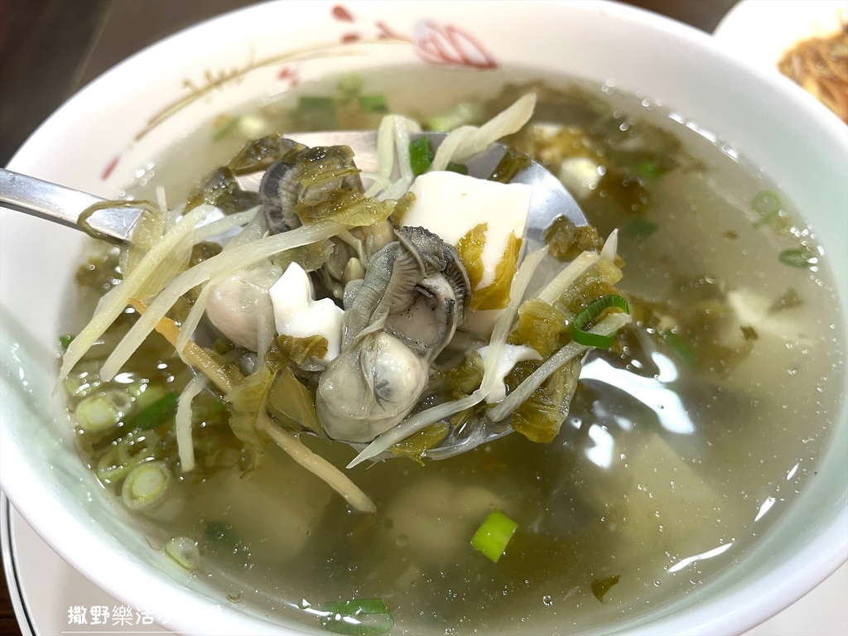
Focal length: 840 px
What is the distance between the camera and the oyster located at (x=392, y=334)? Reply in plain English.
The distance from the camera to the oyster located at (x=392, y=334) is 14.6 centimetres.
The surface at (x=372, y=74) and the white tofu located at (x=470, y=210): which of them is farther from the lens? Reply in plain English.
From the camera's viewpoint, the farther of the surface at (x=372, y=74) and the white tofu located at (x=470, y=210) is the surface at (x=372, y=74).
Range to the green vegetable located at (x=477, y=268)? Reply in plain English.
From the viewpoint of this photo, the green vegetable located at (x=477, y=268) is 15.3 centimetres away.
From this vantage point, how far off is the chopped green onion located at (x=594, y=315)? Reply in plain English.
The chopped green onion located at (x=594, y=315) lies at roughly 15.8 centimetres from the camera.
